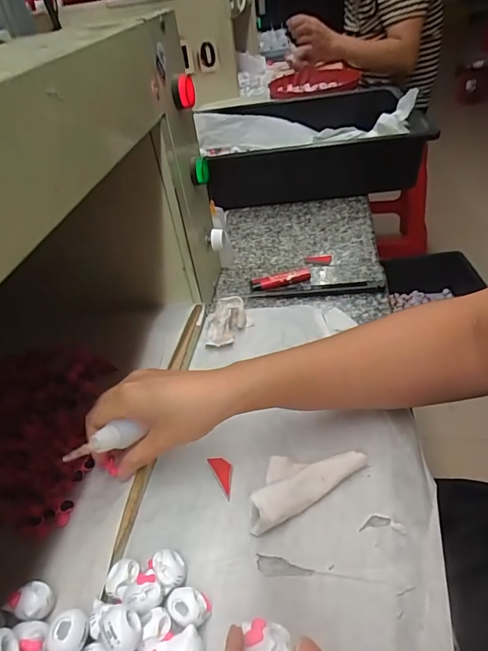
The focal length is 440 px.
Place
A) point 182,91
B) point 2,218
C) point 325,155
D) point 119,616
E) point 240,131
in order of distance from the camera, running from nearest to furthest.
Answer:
point 2,218 < point 119,616 < point 182,91 < point 325,155 < point 240,131

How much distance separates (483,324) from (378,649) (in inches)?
9.04

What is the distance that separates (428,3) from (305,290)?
6.421ft

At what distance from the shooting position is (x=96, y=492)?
335 millimetres

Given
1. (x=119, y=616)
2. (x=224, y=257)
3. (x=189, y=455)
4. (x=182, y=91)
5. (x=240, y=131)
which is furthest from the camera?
(x=240, y=131)

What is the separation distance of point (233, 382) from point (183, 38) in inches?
51.68

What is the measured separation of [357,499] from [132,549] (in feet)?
0.557

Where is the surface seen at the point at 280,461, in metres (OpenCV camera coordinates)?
(0.028, 0.106, 0.333)

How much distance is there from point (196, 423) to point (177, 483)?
2.73 inches

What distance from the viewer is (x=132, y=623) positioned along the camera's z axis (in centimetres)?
24.0

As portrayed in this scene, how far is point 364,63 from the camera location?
5.531 ft

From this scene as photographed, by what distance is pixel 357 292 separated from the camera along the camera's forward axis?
537mm

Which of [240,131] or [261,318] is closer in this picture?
[261,318]

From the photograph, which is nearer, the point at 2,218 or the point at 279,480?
the point at 2,218

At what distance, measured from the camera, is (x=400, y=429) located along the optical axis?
36.2 cm

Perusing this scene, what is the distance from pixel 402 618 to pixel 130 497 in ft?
0.657

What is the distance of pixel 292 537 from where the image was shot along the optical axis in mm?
299

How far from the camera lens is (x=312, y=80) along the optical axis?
61.86 inches

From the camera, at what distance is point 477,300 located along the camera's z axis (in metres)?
0.348

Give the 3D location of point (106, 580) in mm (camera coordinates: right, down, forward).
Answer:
(-91, 169, 277)

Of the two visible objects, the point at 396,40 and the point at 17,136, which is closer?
the point at 17,136

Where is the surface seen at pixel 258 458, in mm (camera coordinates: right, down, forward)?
(12, 110, 355)

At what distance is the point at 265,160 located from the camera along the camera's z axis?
0.717m
